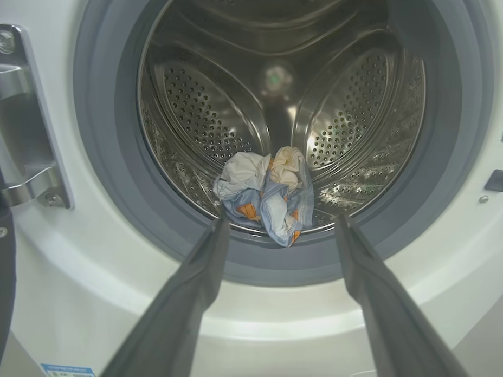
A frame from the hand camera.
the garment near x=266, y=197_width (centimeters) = 13.9
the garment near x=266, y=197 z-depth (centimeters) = 36.7
